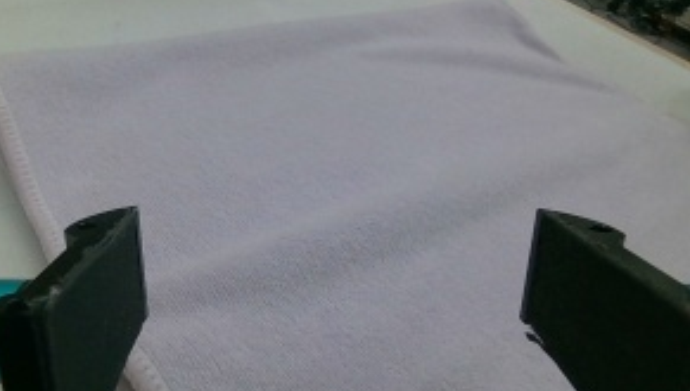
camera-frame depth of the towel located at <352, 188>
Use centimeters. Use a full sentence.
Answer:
Relative to the camera, the towel located at <352, 188> sits at a depth of 22.0 centimeters.
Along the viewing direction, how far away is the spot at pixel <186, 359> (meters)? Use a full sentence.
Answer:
The distance from the camera to the spot at pixel <186, 359> is 0.140 meters.
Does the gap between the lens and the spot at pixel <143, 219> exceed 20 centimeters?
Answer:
no
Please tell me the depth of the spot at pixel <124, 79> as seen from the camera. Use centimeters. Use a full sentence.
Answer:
The range from the camera to the spot at pixel <124, 79> is 23.2 centimeters.
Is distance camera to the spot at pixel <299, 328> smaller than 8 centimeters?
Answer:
no
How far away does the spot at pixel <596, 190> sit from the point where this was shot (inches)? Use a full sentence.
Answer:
The spot at pixel <596, 190> has a depth from the camera of 10.9 inches.
